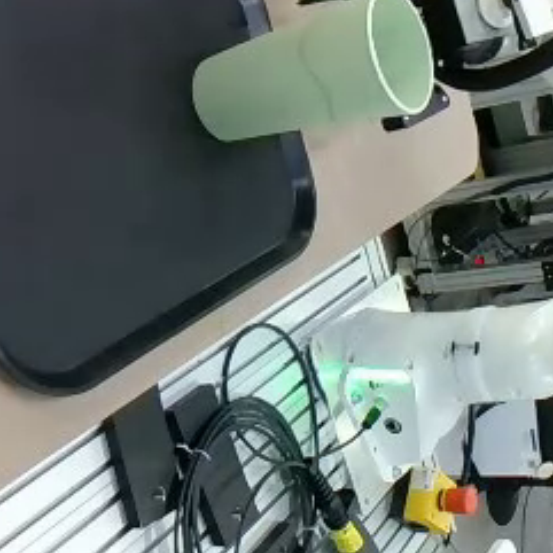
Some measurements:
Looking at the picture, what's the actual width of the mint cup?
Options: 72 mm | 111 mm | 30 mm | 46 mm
72 mm
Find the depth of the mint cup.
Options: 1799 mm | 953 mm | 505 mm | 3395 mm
505 mm
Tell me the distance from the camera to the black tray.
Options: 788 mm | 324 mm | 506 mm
506 mm
